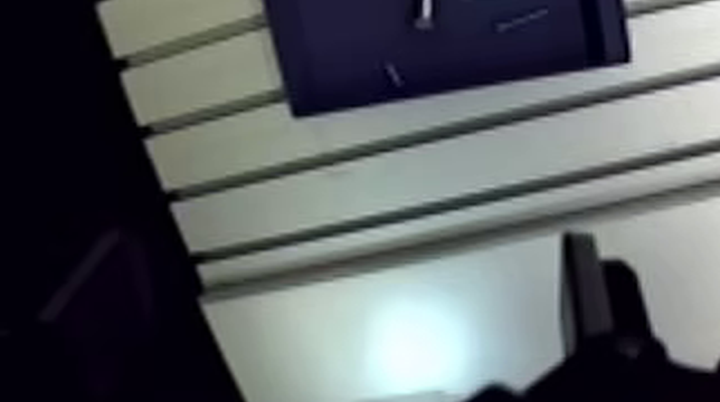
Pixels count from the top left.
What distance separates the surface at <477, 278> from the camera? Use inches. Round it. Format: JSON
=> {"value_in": 23}
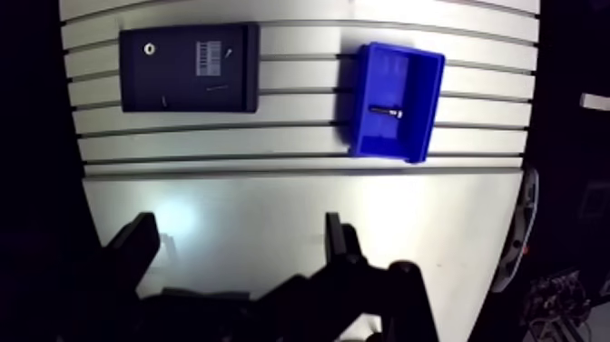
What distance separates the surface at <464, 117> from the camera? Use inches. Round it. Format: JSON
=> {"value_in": 20}
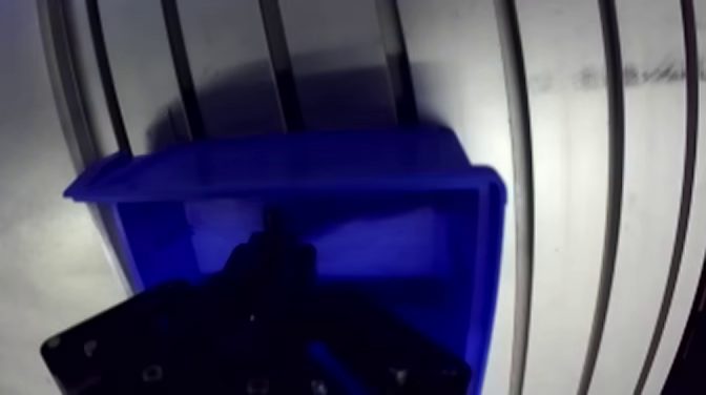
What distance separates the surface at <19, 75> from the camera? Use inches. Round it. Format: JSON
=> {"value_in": 7}
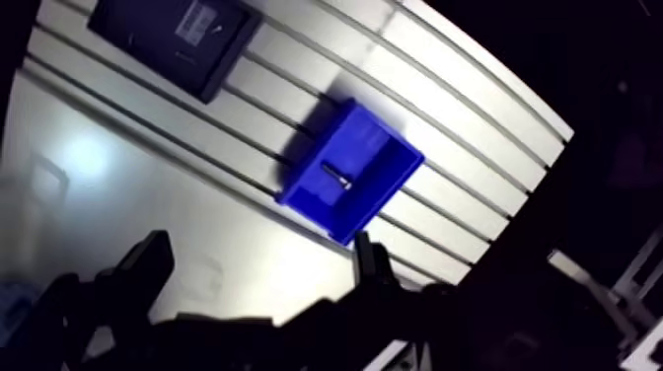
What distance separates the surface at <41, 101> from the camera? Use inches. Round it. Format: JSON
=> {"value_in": 17}
